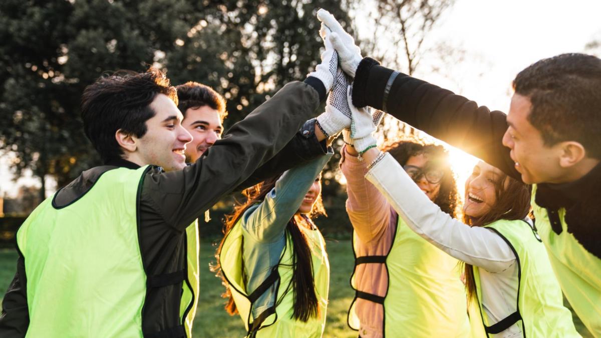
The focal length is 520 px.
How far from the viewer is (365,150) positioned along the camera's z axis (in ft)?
9.02

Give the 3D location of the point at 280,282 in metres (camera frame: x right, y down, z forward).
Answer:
(-0.13, 0.71, 3.23)

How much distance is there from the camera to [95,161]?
17531mm

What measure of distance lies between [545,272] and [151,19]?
57.6 feet

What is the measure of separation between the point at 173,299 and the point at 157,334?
17 cm

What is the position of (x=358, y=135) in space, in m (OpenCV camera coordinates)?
(0.32, -0.18, 2.81)

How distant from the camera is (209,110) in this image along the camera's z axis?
3732 mm

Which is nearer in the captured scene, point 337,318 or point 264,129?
point 264,129

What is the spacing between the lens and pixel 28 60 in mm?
18609

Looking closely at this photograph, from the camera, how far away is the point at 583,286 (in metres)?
2.00

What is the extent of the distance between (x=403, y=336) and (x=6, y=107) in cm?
1867

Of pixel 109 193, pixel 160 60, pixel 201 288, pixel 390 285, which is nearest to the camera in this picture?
pixel 109 193

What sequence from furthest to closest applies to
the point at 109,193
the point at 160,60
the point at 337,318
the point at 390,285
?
the point at 160,60, the point at 337,318, the point at 390,285, the point at 109,193

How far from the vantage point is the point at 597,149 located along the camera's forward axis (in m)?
1.73

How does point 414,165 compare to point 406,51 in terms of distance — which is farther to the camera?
point 406,51

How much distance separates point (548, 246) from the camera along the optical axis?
2092 millimetres

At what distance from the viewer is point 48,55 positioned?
18.5m

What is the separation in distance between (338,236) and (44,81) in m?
13.0

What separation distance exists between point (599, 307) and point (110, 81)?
2336mm

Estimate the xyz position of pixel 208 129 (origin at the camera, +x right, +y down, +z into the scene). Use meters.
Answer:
(-0.67, -0.28, 3.72)

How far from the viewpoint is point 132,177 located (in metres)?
2.14

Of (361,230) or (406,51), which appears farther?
(406,51)

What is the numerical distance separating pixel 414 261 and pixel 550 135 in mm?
1512
